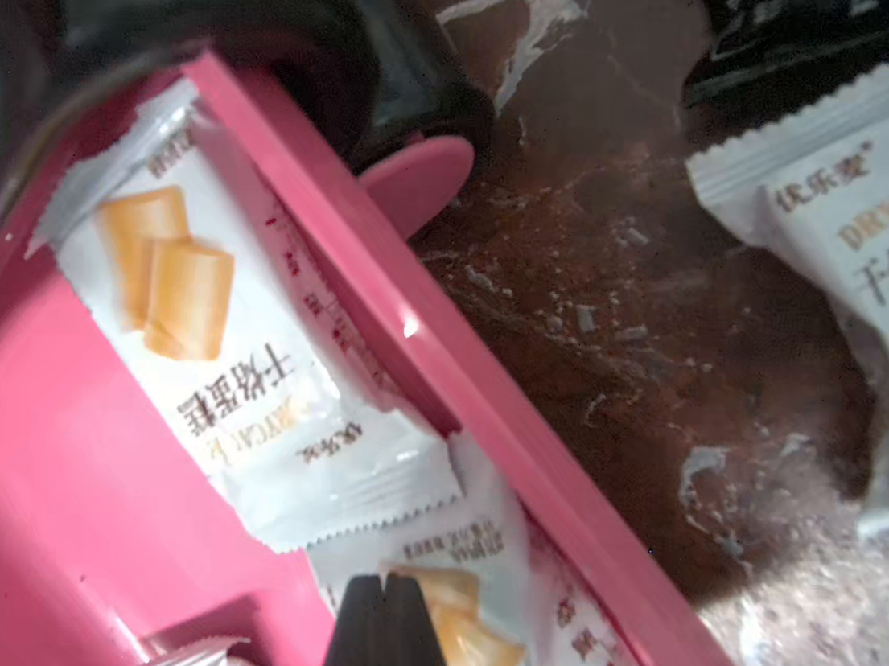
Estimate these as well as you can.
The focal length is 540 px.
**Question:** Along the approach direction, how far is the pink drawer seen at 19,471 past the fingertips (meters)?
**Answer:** 0.06 meters

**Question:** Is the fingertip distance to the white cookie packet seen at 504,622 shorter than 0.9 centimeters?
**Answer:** No

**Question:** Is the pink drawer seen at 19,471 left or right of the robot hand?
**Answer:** Left

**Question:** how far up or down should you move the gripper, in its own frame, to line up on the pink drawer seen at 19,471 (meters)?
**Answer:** Down by 0.03 meters

